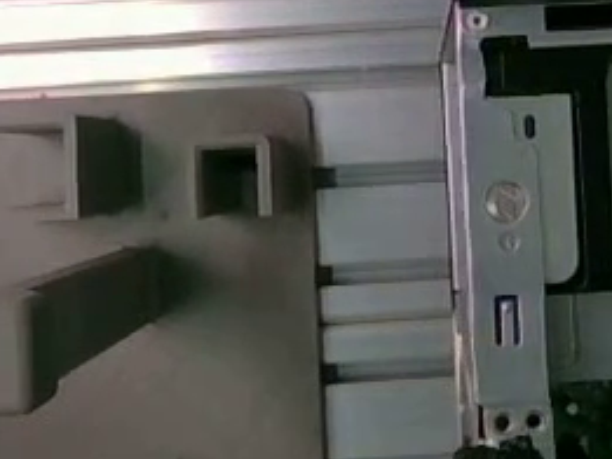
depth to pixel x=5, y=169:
39.3 cm
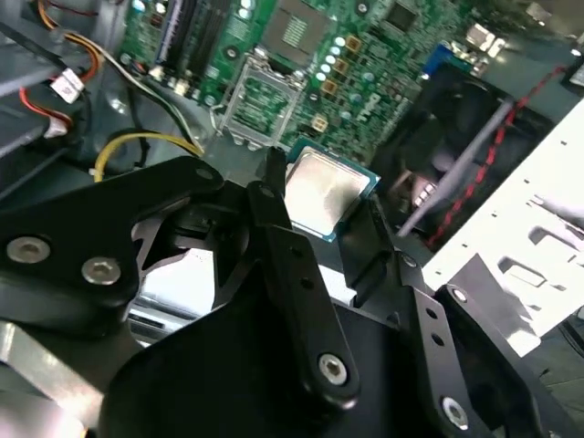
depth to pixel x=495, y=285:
32.3 cm
